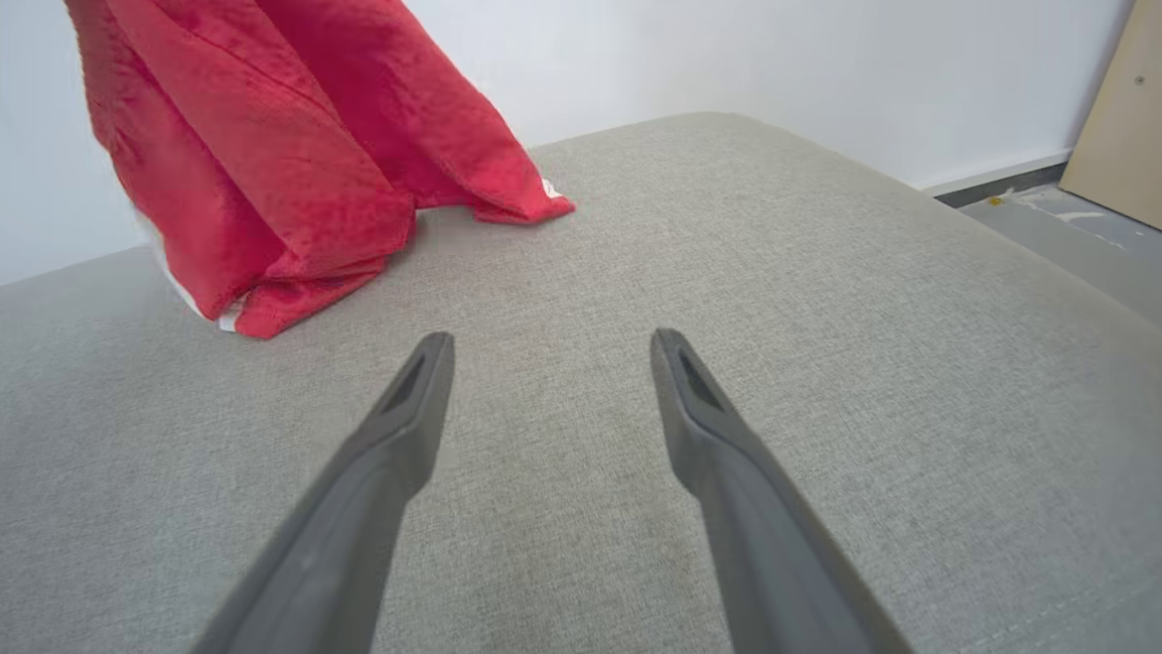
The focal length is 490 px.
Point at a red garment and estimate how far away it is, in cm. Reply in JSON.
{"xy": [293, 121], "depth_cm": 23.8}
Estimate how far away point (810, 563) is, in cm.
6.0
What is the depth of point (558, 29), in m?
0.596
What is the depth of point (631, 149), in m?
0.438
